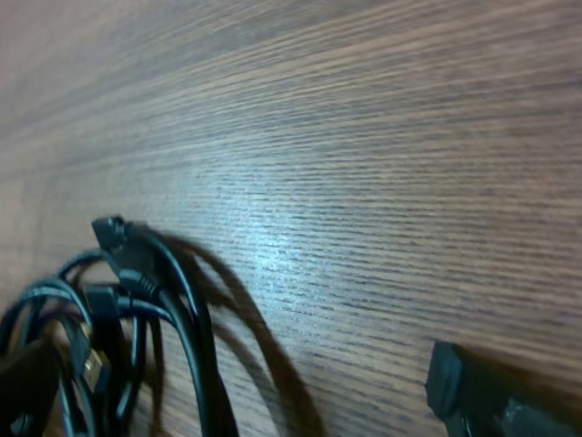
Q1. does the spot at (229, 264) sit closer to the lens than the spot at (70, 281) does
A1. Yep.

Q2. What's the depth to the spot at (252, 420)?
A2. About 128 mm.

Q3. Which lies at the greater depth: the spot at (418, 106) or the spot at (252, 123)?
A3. The spot at (252, 123).

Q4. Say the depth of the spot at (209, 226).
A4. About 156 mm.

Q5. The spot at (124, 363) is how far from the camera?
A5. About 165 mm.

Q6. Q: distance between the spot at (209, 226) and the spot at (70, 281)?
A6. About 102 mm.

